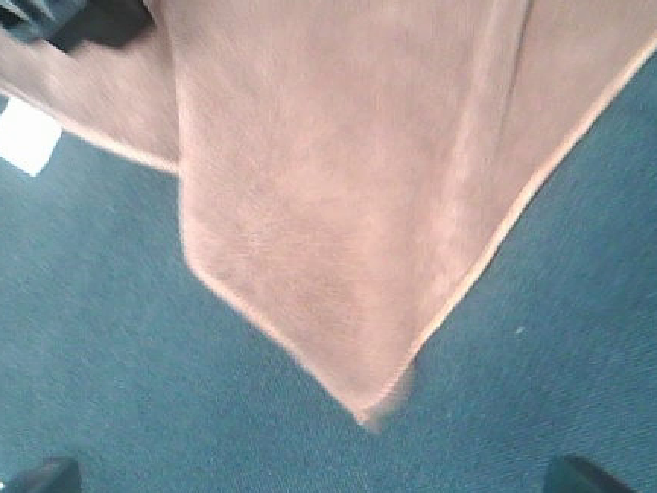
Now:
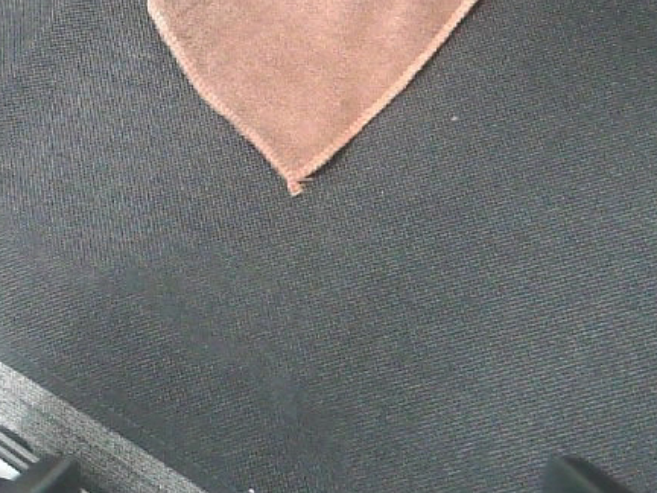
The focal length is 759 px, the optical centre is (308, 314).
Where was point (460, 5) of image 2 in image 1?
[515, 200]
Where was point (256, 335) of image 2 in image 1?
out of view
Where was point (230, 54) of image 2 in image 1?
[280, 279]
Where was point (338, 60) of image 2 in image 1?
[390, 276]
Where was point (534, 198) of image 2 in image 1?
[608, 414]
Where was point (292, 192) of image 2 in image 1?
[360, 418]
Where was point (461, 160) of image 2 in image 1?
[528, 376]
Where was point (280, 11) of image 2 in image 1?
[323, 227]
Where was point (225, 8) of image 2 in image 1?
[267, 230]
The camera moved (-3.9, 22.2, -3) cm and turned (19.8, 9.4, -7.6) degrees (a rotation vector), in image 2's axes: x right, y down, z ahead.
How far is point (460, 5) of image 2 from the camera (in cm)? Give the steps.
Same point in image 1: (515, 200)
Lens distortion: small
Corrected for the turn = (515, 200) rotated by (-19.8, -9.4, 7.6) degrees = (382, 484)
Shift in y = 484 - 5 = 479 px
Pixels from centre = 484 - 314 = 170 px
Depth = (focal length * move down - pixels from centre * move ahead) / shift = (759 * 22.2 - 170 * (-3)) / 479 = (16849.8 - (-510)) / 479 = 17359.8 / 479 = 36.2 cm
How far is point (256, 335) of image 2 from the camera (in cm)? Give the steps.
Same point in image 1: out of view, so can't triangulate
Depth ≈ 33.5 cm
